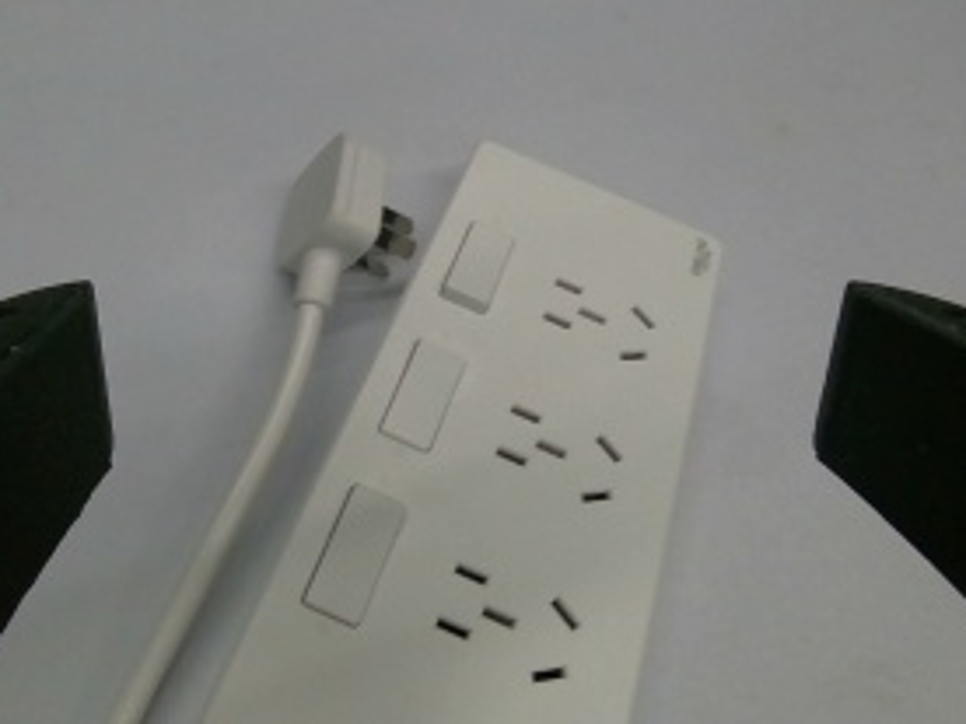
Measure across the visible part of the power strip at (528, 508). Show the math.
True size ≈ 8.4 cm
Edge pixels: (344, 429), (659, 564)
Size in pixels = √((659 - 344)² + (564 - 429)²) = 343 px
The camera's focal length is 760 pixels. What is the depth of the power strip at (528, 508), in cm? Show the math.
Depth = focal length × true size / size in pixels = 760 × 8.4 / 343 = 18.6 cm
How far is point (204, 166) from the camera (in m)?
0.25
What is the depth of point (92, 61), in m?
0.27
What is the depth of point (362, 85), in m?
0.28
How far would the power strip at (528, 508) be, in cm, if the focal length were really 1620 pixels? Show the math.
Depth = focal length × true size / size in pixels = 1620 × 8.4 / 343 = 39.7 cm
